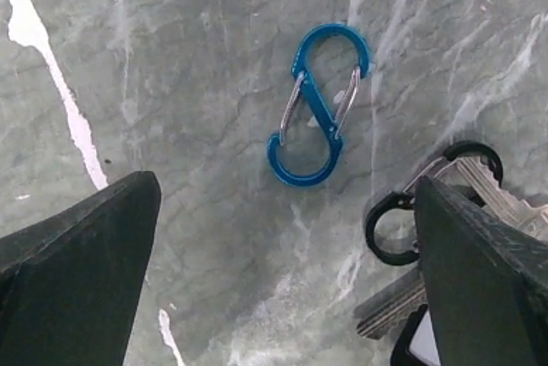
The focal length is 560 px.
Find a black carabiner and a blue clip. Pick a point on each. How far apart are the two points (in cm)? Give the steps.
Black carabiner: pixel (398, 198), depth ≈ 17.7 cm
Blue clip: pixel (304, 88), depth ≈ 17.2 cm
Difference in the image plane ≈ 4.6 cm
Depth difference = 17.7 - 17.2 = 0.5 cm
Total distance = √(difference in the image plane² + depth difference²) = √(4.6² + 0.5²) = 4.6 cm
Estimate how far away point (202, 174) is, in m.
0.176
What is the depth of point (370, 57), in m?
0.174
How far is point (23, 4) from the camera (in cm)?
16.3
